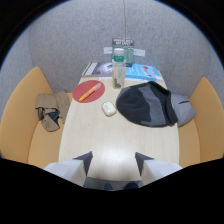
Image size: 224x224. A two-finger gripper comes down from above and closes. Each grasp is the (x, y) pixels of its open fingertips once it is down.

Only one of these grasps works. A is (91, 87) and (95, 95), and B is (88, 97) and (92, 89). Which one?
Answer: A

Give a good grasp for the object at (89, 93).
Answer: [[86, 91], [95, 95]]

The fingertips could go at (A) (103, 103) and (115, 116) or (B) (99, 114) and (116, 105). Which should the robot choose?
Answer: A

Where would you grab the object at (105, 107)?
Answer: [[99, 106], [117, 116]]

